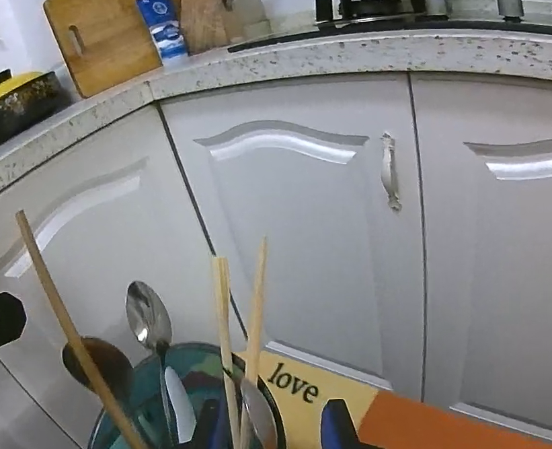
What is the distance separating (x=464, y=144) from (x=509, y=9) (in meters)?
0.199

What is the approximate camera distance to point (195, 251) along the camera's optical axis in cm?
83.8

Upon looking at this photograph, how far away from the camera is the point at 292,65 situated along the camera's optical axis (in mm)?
501

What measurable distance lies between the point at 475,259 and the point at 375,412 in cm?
29.9

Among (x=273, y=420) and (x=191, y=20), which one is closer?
(x=273, y=420)

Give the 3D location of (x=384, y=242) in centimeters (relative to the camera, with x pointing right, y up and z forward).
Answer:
(16.0, -2.4, 59.8)

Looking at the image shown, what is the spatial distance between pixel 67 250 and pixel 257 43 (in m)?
0.438

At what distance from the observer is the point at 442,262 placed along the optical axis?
0.554 meters

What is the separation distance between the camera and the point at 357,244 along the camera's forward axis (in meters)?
0.633

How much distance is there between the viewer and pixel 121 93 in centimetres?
62.4

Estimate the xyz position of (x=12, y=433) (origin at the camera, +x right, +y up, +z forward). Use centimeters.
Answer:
(-43.8, -32.0, 51.4)

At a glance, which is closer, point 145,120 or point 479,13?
point 479,13

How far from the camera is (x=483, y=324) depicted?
0.557 meters

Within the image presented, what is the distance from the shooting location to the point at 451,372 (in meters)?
0.647

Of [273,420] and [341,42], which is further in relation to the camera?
[341,42]

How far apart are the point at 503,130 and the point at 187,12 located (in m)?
0.838

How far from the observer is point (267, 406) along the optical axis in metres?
0.181

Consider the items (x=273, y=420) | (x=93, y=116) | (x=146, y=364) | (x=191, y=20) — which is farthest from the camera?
(x=191, y=20)

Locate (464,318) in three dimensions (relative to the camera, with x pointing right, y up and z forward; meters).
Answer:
(0.289, -0.132, 0.576)

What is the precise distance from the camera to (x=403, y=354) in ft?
2.298

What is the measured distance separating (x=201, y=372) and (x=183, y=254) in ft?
2.002

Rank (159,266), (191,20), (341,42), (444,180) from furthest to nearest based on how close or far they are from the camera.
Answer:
(191,20)
(159,266)
(444,180)
(341,42)

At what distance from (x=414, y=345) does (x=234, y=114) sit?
48.8cm
